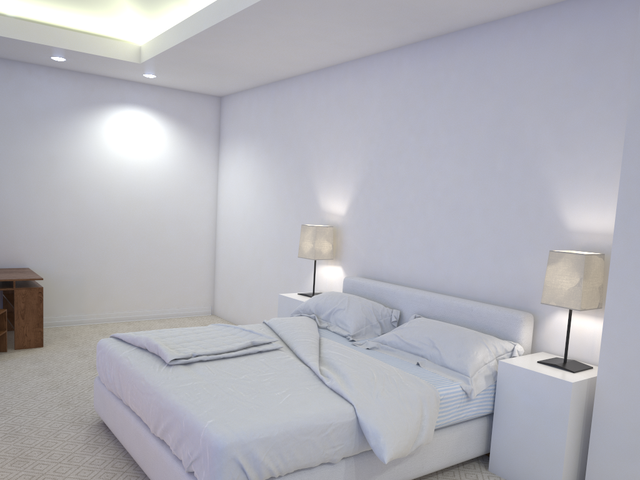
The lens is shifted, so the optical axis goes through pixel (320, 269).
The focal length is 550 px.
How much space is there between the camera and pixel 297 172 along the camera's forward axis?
5.05 m

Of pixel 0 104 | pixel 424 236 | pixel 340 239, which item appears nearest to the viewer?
pixel 424 236

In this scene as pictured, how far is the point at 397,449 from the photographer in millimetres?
2265

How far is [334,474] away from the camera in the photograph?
2.33 meters

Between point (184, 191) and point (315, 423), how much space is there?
14.6 ft

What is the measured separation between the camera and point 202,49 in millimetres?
4319

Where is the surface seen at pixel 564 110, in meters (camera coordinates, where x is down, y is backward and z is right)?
(-0.85, -2.98, 1.31)

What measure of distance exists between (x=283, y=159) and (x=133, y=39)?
1.69 metres

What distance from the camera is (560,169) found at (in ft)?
9.83

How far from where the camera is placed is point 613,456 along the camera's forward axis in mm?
2510

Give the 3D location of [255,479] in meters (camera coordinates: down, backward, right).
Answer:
(0.78, -2.06, -0.24)

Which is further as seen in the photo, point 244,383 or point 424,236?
point 424,236

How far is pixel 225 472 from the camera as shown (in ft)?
6.49

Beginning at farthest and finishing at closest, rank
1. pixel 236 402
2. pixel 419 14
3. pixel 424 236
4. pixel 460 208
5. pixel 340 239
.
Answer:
pixel 340 239, pixel 424 236, pixel 460 208, pixel 419 14, pixel 236 402

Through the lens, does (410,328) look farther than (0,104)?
No

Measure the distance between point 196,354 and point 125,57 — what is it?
3.21 meters

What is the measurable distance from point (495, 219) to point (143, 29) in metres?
3.49

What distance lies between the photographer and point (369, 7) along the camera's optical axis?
3.21 m

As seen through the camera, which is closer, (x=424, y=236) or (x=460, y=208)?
(x=460, y=208)

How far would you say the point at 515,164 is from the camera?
322 cm

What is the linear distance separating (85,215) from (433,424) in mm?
4358

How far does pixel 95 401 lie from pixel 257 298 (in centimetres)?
260

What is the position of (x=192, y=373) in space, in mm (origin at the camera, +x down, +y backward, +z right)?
(491, -2619, -605)
